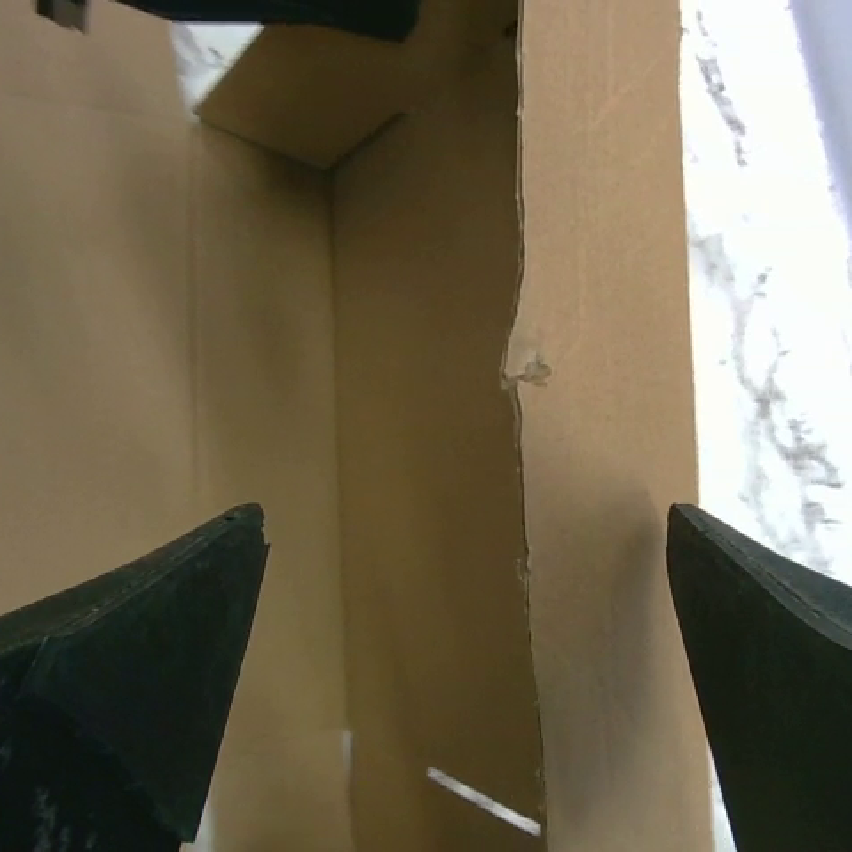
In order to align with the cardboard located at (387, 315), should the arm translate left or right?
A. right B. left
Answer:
B
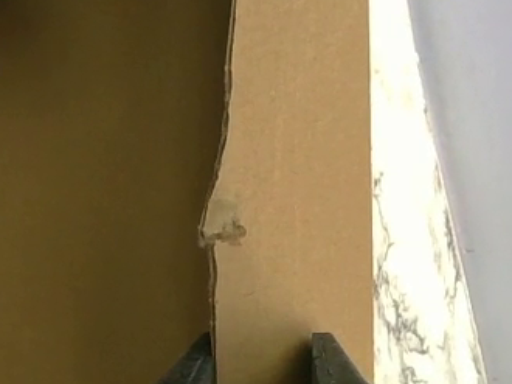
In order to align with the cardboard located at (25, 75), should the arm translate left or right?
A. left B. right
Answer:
A
